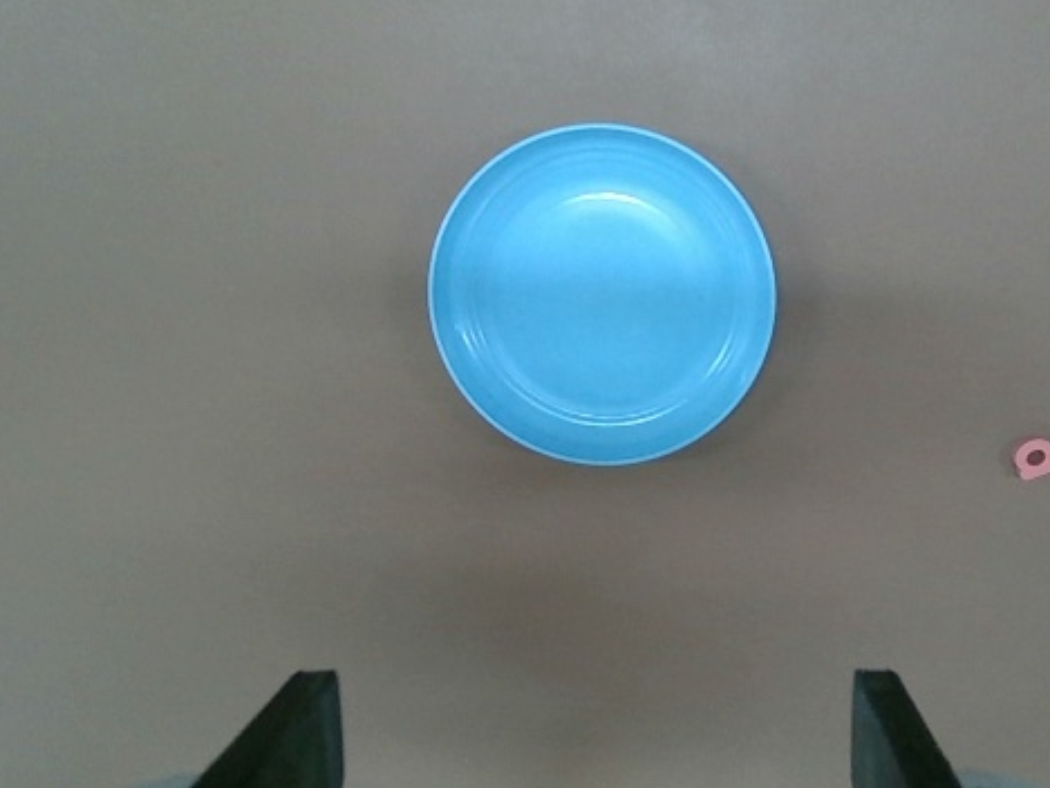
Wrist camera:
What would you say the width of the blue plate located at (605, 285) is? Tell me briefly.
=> 19.6 centimeters wide.
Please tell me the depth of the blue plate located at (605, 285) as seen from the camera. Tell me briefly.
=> Around 51.1 centimeters.
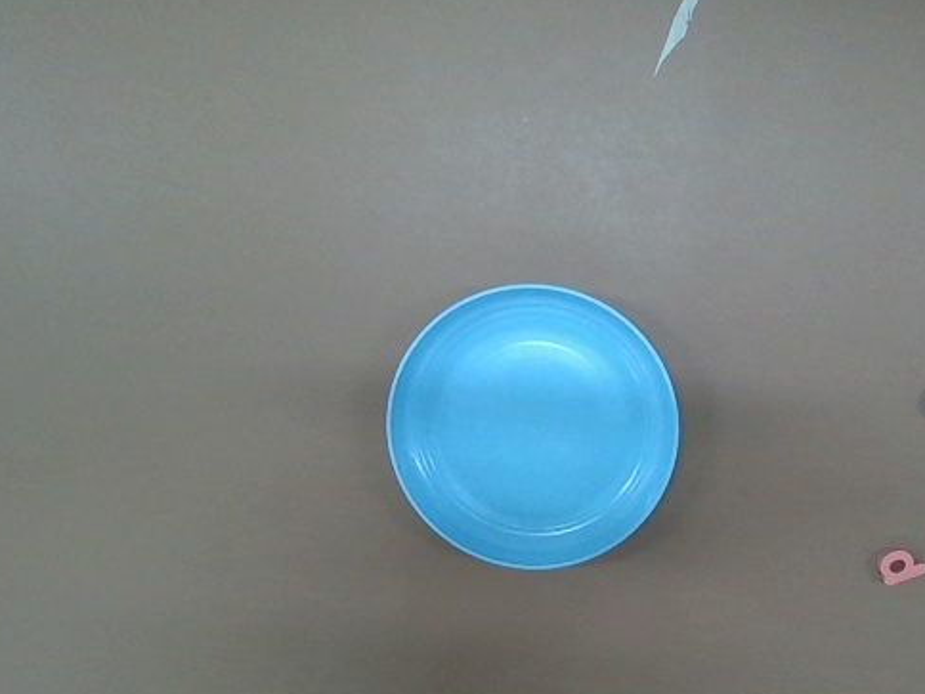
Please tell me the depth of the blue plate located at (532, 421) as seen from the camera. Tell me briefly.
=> Around 52.0 centimeters.
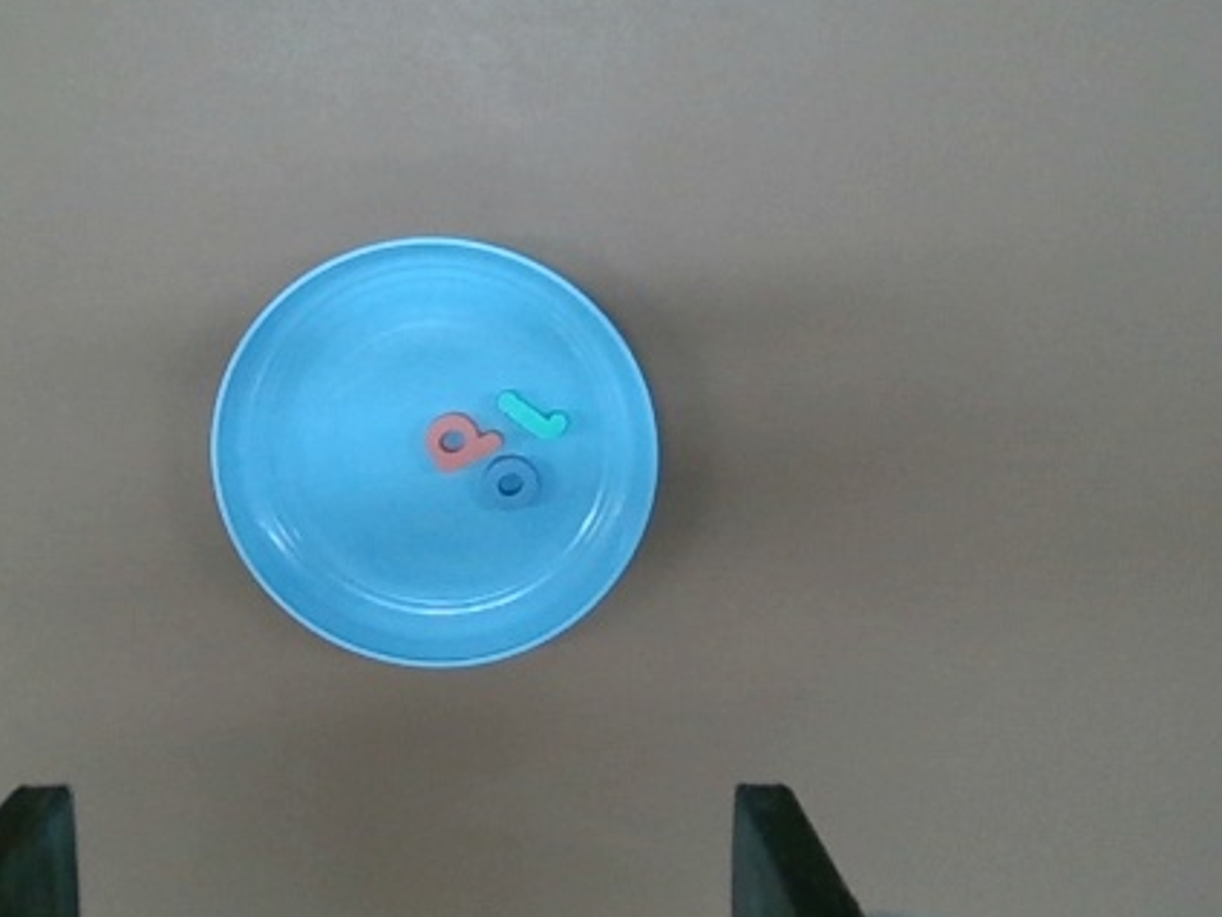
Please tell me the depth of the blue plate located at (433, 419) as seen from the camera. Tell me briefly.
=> Around 51.1 centimeters.
